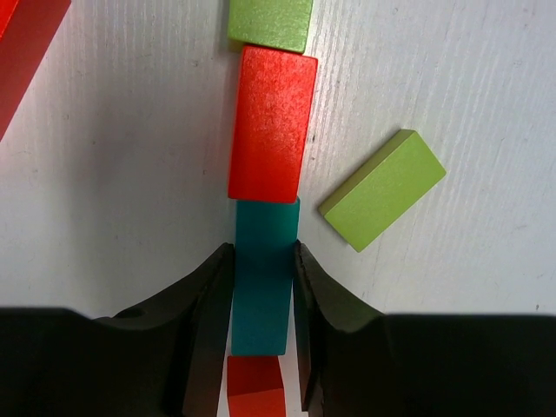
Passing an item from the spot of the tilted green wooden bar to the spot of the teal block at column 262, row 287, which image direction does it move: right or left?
Left
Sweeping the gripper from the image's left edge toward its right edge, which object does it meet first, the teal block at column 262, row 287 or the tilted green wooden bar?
The teal block
